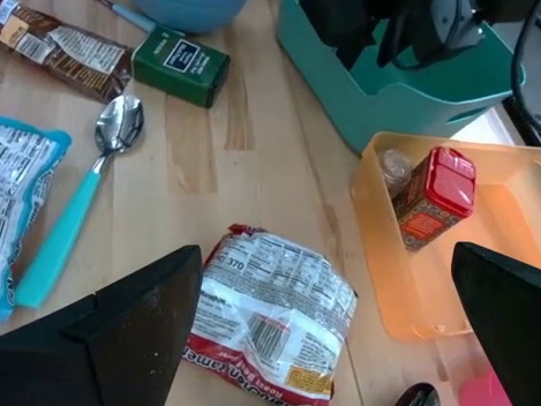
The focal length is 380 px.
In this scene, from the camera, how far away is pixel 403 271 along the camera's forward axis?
11.20 inches

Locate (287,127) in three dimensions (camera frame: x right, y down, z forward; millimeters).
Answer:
(19, -82, 409)

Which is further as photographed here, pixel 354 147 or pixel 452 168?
pixel 354 147

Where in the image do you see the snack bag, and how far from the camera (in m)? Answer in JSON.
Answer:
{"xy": [263, 313], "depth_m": 0.265}

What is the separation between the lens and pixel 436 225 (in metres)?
0.326

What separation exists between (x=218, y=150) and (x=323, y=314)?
0.188 meters

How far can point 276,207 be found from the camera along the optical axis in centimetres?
35.6

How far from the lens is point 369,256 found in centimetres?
34.3

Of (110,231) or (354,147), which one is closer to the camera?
(110,231)

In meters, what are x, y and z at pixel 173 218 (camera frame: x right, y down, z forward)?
(-0.081, 0.013, 0.325)

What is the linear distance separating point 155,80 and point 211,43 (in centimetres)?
10.2

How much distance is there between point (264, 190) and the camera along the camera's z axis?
0.362 metres

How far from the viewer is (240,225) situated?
0.309 metres

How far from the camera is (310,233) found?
0.352m

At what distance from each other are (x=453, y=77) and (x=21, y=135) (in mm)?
450

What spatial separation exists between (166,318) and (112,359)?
1.9cm

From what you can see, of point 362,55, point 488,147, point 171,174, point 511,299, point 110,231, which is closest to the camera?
point 511,299

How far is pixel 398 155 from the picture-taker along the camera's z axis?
347 millimetres
